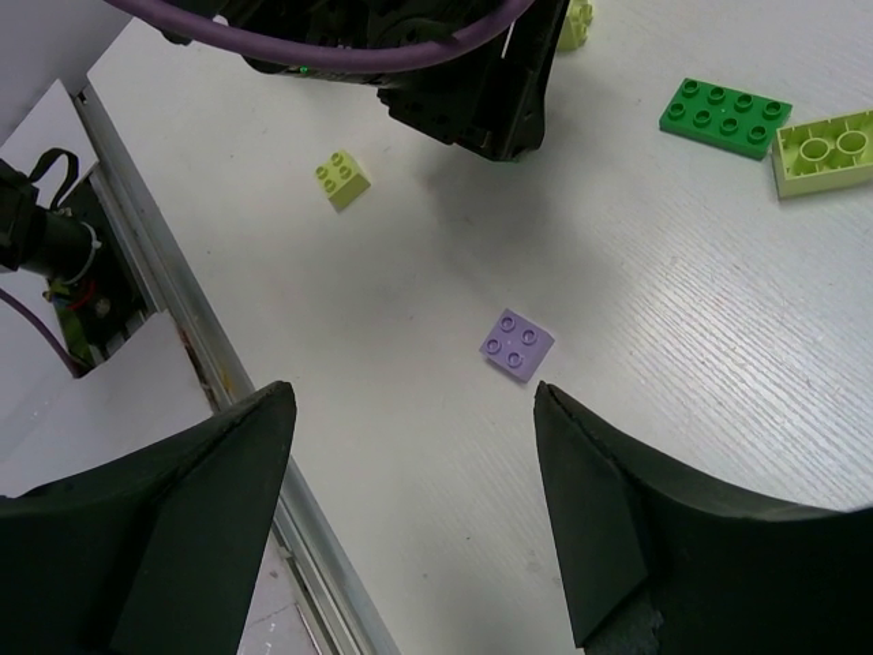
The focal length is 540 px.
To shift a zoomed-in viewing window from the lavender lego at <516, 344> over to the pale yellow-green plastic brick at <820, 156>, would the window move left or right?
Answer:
Right.
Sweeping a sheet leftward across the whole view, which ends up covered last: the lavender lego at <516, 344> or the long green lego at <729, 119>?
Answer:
The lavender lego.
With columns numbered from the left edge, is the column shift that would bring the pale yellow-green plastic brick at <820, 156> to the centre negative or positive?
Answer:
Negative.
